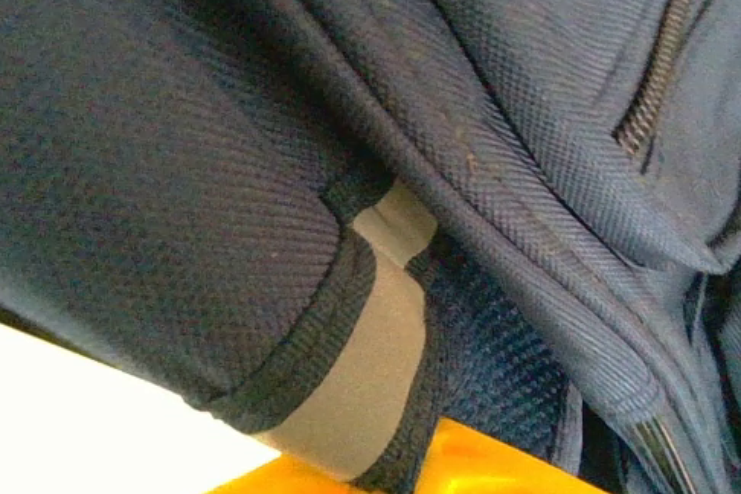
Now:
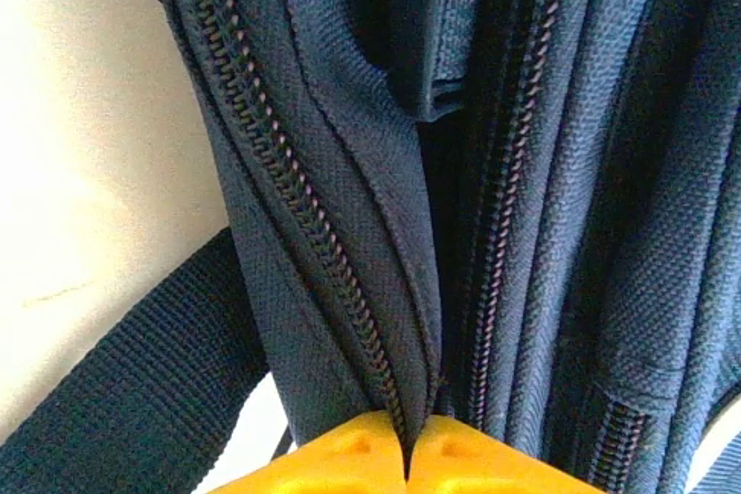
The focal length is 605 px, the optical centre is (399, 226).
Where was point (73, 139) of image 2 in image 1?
out of view
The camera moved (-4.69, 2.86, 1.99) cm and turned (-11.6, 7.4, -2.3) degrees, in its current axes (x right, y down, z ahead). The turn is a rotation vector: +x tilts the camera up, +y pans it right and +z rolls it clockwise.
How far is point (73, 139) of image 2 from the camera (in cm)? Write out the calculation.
Same point in image 1: out of view, so can't triangulate
Depth by eye: about 8.3 cm
